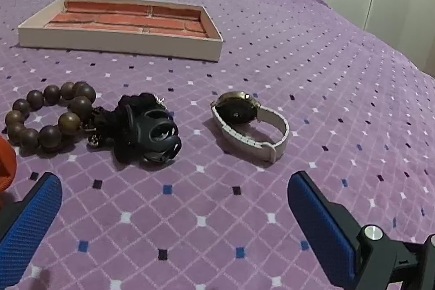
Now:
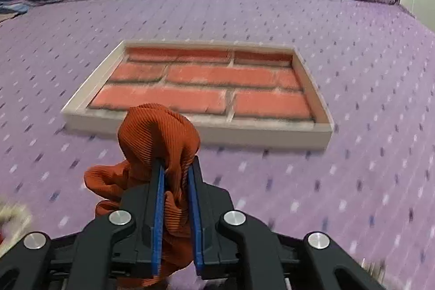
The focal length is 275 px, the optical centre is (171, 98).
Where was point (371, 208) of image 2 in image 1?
[255, 90]
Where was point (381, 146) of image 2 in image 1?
[267, 64]
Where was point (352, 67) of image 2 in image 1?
[252, 25]
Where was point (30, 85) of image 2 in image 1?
out of view
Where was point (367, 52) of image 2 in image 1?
[269, 19]
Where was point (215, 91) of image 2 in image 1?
[134, 28]
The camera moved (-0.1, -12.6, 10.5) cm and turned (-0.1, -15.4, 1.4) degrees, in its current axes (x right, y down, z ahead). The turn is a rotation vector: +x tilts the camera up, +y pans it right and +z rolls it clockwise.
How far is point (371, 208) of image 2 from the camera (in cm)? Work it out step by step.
In image 1: (255, 90)
Lens distortion: too large to triangulate
Depth ≈ 20.4 cm
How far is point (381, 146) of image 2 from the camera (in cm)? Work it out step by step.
In image 1: (267, 64)
Lens distortion: too large to triangulate
Depth ≈ 27.4 cm
